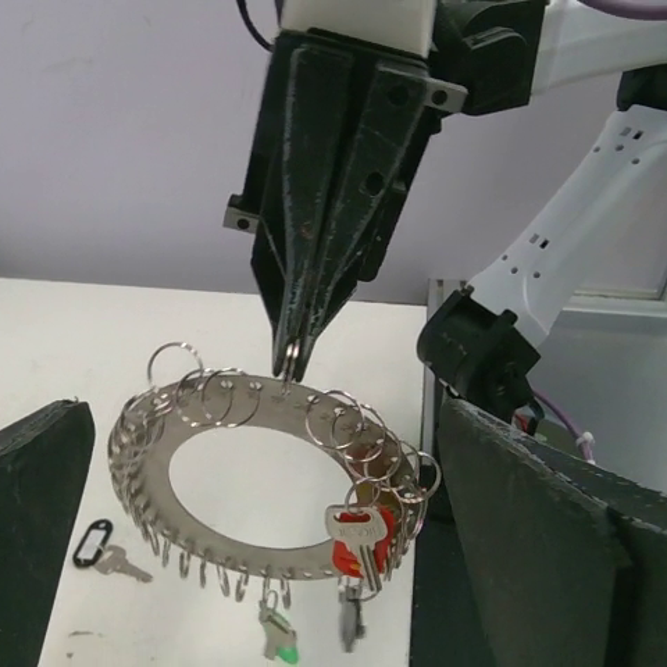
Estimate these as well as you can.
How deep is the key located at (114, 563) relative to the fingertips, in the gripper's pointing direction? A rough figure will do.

Approx. 87 mm.

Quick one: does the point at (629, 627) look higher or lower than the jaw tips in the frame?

Lower.

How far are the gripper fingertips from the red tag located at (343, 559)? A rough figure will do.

Approx. 111 mm.

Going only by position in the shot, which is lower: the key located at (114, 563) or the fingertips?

The key located at (114, 563).

